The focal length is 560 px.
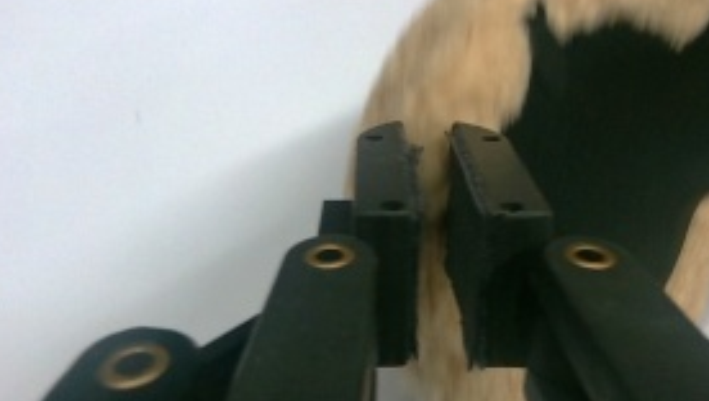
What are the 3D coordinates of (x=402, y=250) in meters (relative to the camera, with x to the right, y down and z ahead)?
(0.007, 0.008, 0.085)

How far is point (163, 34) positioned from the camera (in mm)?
225

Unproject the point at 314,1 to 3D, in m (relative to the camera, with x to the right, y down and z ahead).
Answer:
(-0.017, -0.088, 0.247)

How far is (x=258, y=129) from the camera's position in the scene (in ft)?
0.675

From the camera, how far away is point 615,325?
0.204 feet

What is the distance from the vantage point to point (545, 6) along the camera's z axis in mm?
123

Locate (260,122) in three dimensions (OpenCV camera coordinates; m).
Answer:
(-0.034, -0.029, 0.208)

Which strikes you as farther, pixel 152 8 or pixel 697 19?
pixel 152 8

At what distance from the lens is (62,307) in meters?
0.165

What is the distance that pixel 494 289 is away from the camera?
83 mm

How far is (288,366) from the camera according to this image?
0.060 meters

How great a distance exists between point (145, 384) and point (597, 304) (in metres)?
0.052

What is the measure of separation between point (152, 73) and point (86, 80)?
0.023 metres

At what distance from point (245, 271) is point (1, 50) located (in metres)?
0.129

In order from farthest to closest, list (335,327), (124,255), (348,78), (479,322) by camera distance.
(348,78)
(124,255)
(479,322)
(335,327)

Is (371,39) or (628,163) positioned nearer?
(628,163)

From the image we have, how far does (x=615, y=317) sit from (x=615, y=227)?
0.321 feet

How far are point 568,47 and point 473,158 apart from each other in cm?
4.7

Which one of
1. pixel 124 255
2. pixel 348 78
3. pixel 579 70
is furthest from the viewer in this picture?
pixel 348 78

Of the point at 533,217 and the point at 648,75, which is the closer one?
the point at 533,217

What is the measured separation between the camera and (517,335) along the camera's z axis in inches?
3.36

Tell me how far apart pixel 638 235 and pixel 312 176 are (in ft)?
0.353

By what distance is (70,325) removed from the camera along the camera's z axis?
0.532 feet
